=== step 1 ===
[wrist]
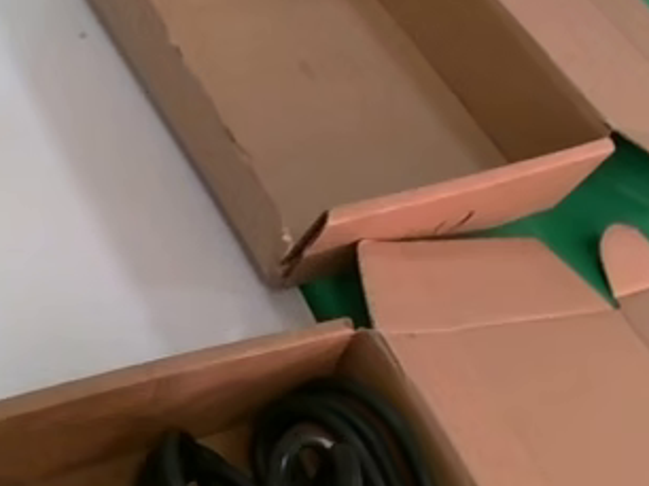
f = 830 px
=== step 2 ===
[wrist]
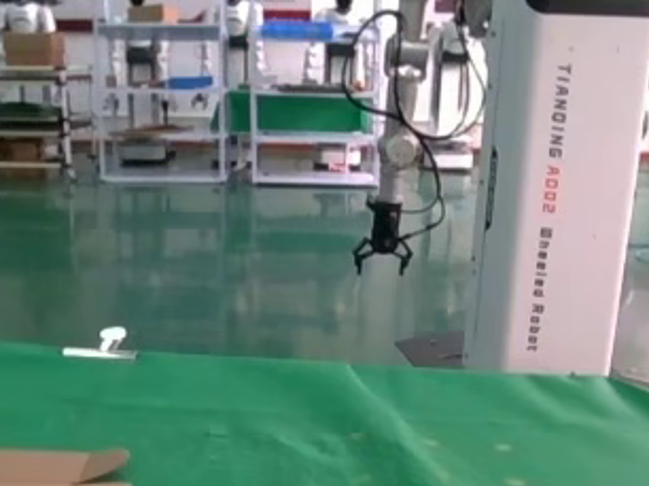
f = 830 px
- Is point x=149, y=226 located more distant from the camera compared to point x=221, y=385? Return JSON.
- {"estimate": true}
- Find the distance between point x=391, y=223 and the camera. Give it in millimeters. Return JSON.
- {"estimate_mm": 2080}
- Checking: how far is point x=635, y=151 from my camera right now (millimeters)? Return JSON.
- {"estimate_mm": 1639}
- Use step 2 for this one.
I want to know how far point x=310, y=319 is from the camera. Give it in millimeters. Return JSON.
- {"estimate_mm": 3204}
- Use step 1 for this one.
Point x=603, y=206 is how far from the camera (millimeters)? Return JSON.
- {"estimate_mm": 463}
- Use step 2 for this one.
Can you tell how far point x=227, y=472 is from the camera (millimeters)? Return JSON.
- {"estimate_mm": 602}
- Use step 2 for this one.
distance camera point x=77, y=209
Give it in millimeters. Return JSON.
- {"estimate_mm": 4969}
